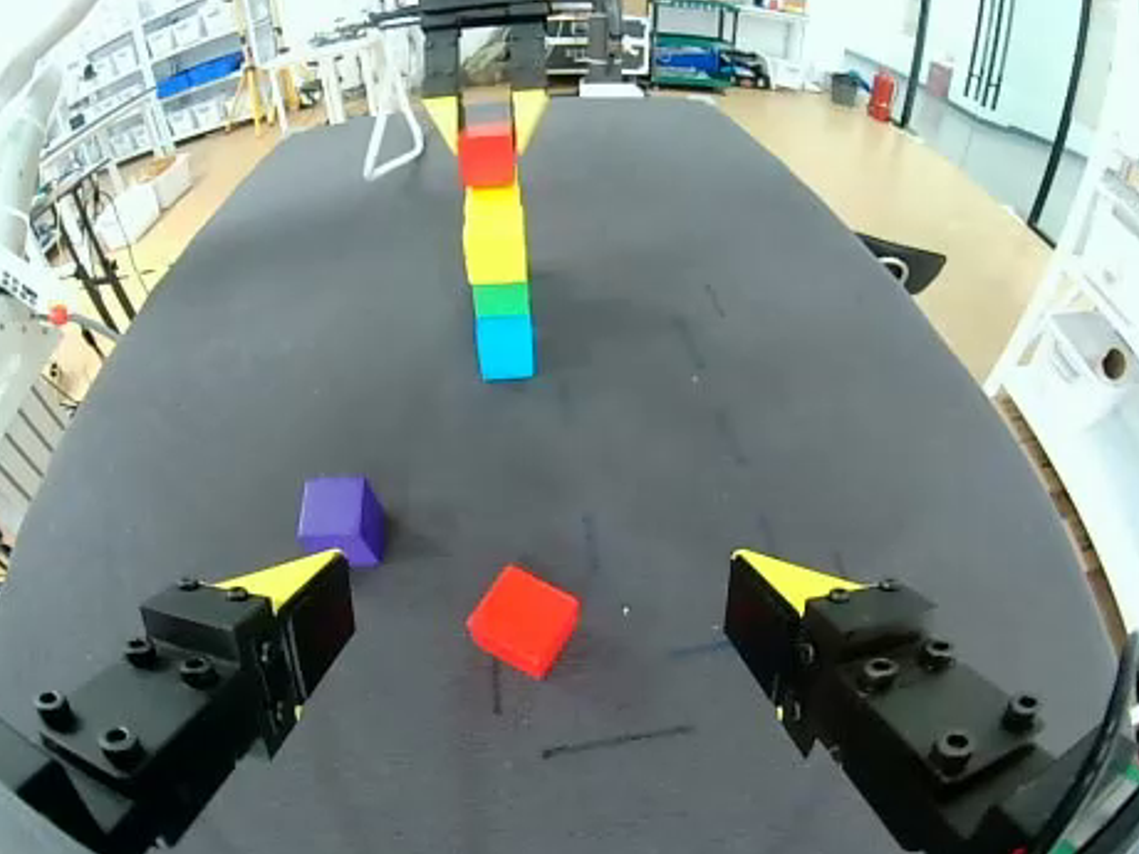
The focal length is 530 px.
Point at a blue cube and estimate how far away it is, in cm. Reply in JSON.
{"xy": [506, 357], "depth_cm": 29.2}
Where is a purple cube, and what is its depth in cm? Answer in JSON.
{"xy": [340, 516], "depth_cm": 20.2}
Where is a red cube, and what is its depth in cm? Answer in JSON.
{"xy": [523, 622], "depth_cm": 17.2}
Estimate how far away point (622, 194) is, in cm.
47.3
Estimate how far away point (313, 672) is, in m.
0.08
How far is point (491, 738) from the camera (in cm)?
16.4
